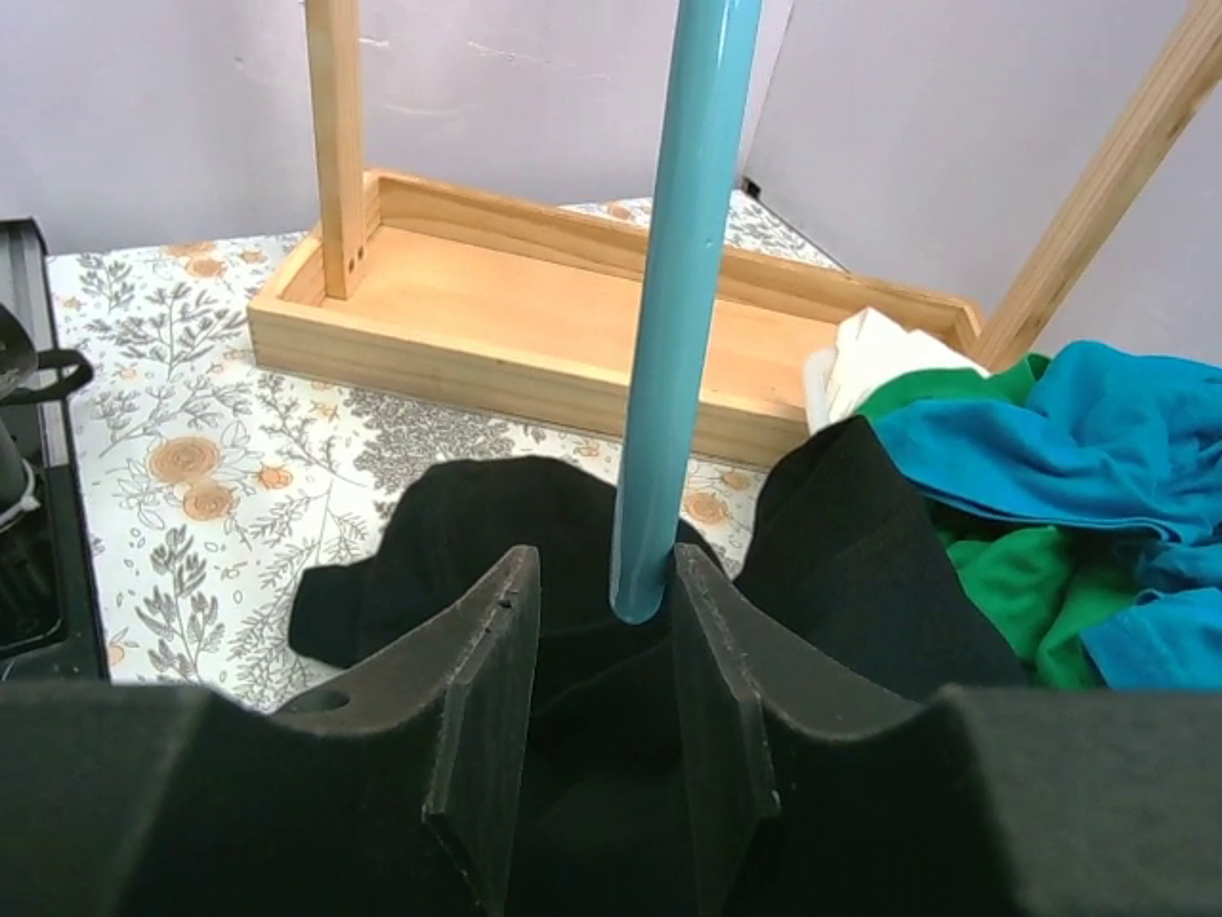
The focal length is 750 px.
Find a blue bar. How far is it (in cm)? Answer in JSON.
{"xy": [715, 37], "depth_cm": 10.5}
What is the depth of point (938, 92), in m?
0.708
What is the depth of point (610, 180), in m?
0.850
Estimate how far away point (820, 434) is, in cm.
22.9
